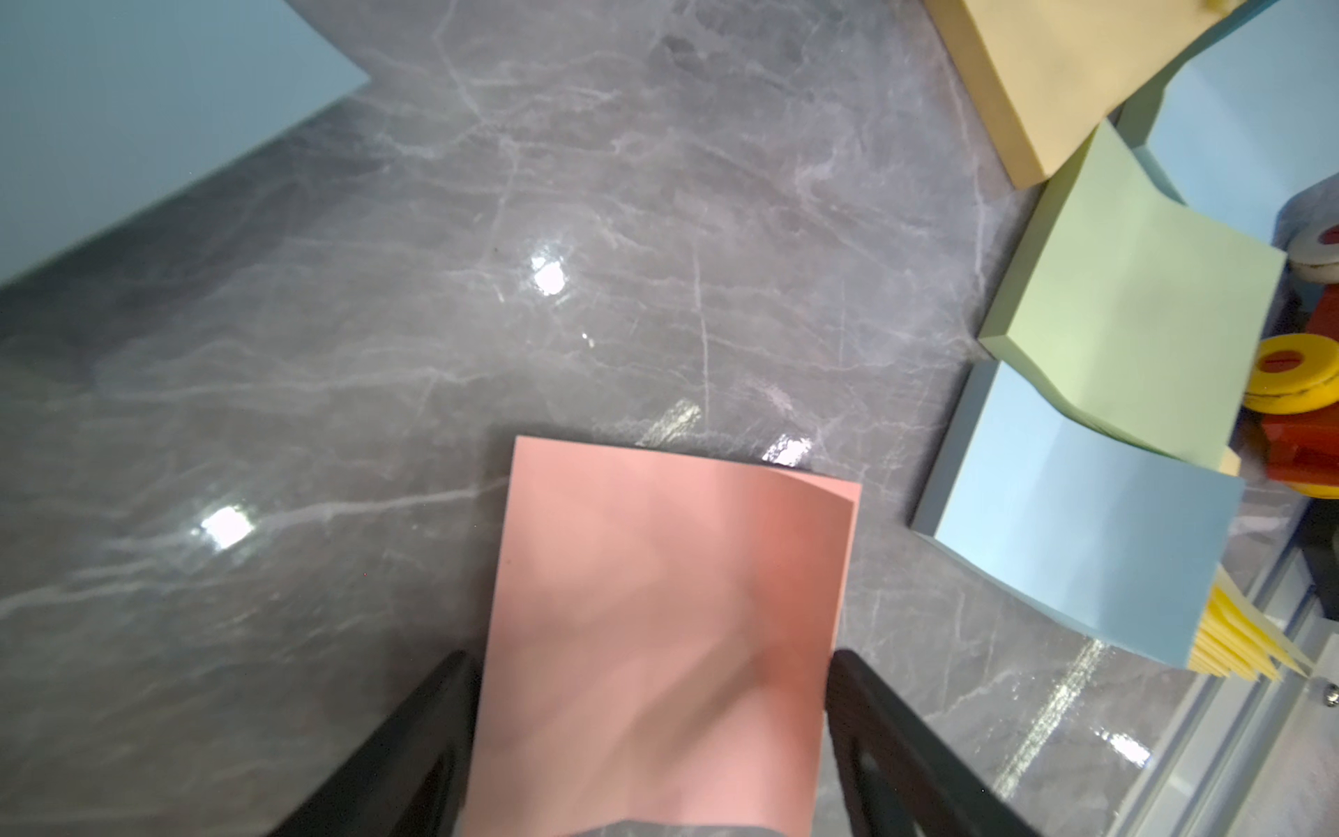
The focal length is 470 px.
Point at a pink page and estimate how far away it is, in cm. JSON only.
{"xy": [671, 568], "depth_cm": 10.4}
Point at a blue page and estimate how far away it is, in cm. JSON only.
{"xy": [1085, 521], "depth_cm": 13.8}
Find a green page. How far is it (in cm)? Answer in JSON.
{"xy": [1137, 289], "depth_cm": 14.7}
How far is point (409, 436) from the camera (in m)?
0.093
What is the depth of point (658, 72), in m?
0.107
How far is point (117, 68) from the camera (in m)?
0.074
